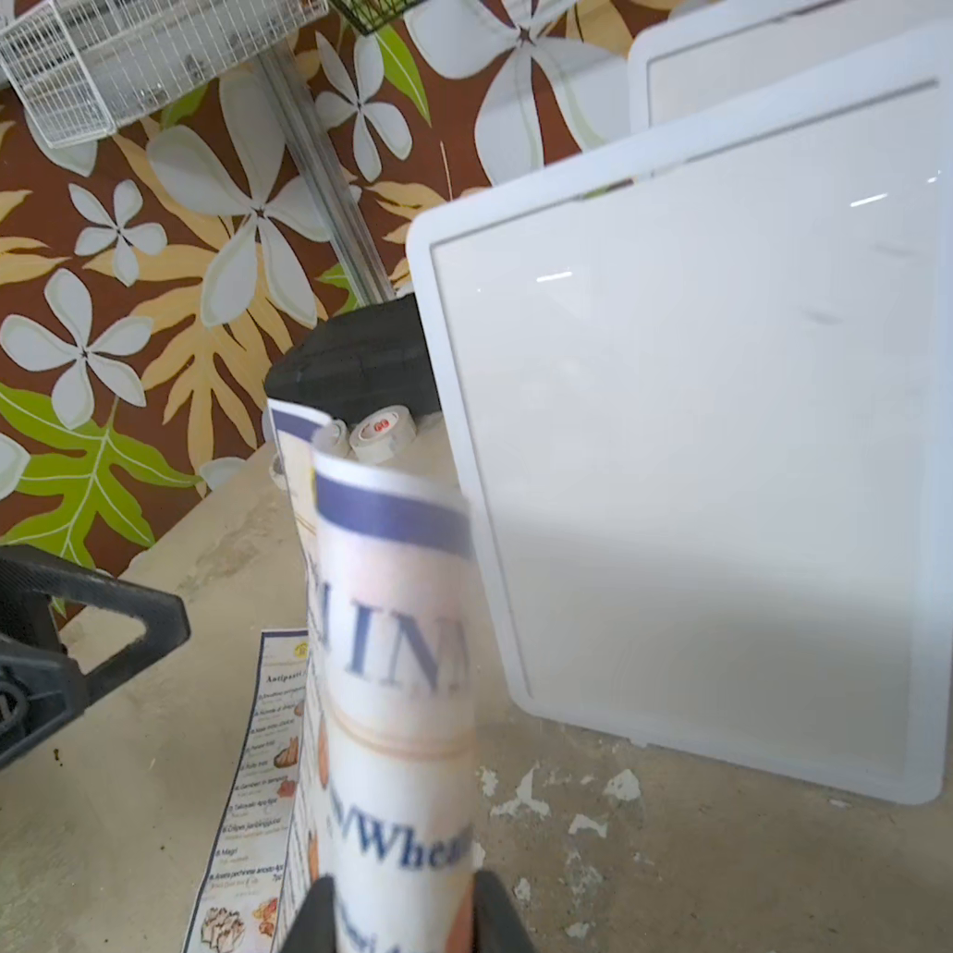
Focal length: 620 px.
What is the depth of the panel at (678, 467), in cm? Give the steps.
True span ≈ 22.0 cm
Endpoints: (655, 744), (710, 109)
Span in pixels = sqrt((710 - 655)^2 + (744 - 109)^2) = 637 px
Depth = focal length * true span / span in pixels = 620 * 22.0 / 637 = 21.4 cm
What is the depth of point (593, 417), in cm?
22.7
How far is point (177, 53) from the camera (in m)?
0.53
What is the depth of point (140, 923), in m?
0.34
